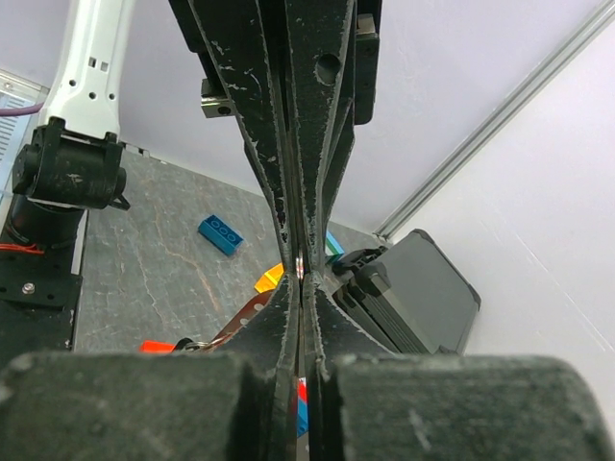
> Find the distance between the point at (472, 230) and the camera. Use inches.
36.0 inches.
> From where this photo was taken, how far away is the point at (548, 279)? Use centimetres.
77.1 centimetres.
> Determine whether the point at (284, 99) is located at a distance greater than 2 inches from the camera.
Yes.
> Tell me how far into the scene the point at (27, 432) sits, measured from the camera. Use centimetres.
3.0 centimetres.
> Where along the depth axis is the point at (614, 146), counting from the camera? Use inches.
29.2 inches.
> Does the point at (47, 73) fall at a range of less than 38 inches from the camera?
Yes.
